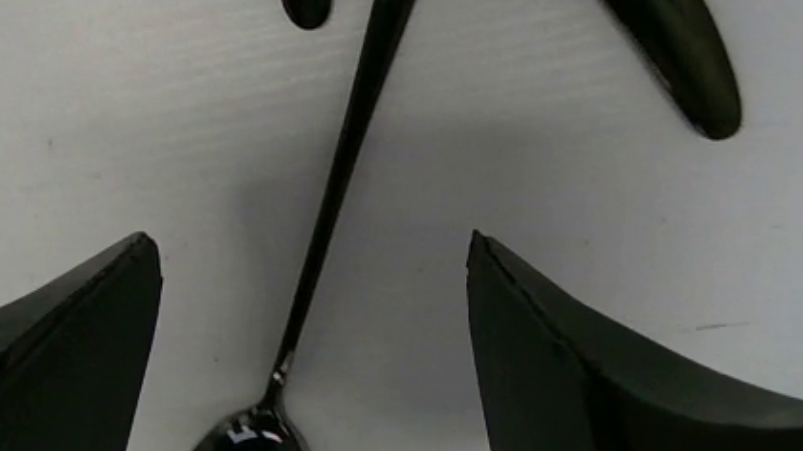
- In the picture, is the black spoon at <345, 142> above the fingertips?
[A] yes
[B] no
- [A]
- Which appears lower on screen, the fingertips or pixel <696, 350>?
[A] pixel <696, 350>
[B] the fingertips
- [A]
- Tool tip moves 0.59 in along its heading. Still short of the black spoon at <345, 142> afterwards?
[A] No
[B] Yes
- [B]
